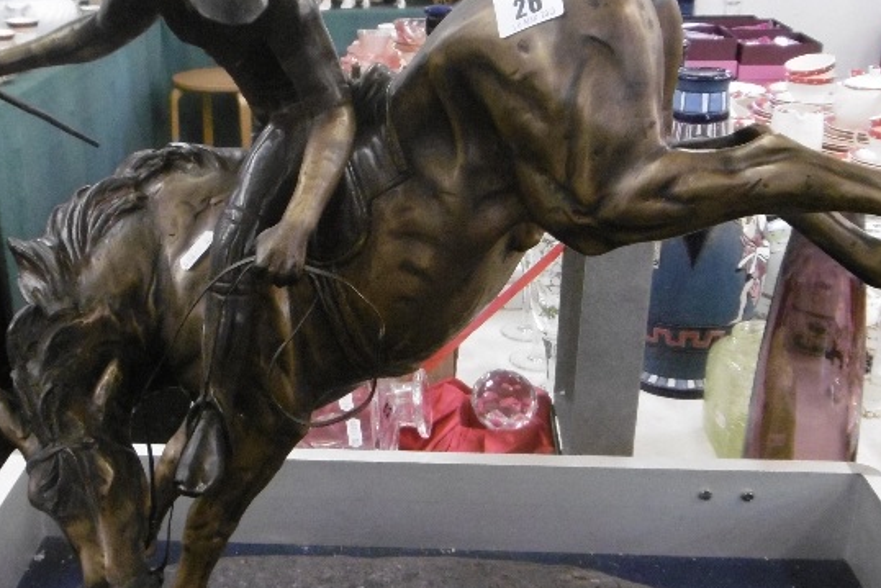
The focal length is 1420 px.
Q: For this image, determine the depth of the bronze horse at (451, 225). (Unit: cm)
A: About 88.0 centimetres.
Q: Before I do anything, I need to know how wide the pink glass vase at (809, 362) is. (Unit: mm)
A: 93 millimetres
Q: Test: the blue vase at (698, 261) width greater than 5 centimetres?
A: Yes
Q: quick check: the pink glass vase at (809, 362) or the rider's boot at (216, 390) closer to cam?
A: The rider's boot, I think.
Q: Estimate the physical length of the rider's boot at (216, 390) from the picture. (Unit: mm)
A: I'd put the rider's boot at (216, 390) at 140 millimetres.
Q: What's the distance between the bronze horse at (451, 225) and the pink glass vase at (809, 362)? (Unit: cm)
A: 52.0 centimetres
